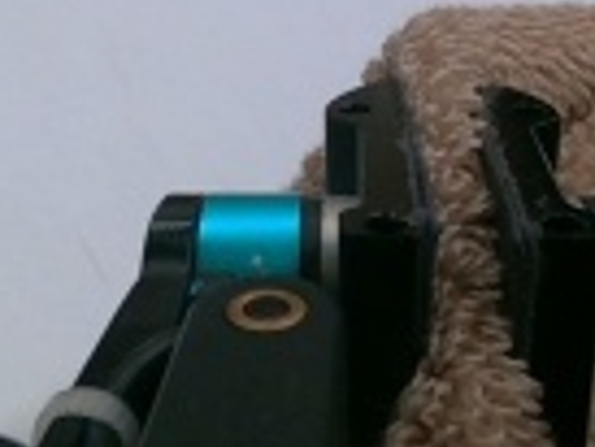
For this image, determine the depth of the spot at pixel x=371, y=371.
It's about 0.086 m away.
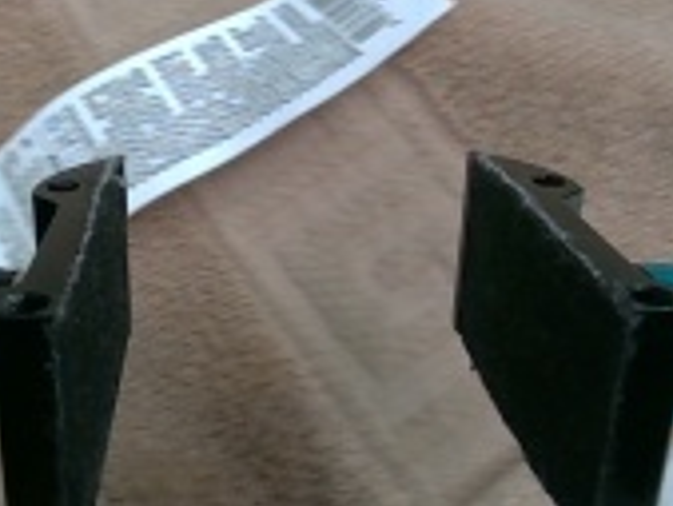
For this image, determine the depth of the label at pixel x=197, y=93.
It's about 0.166 m away.
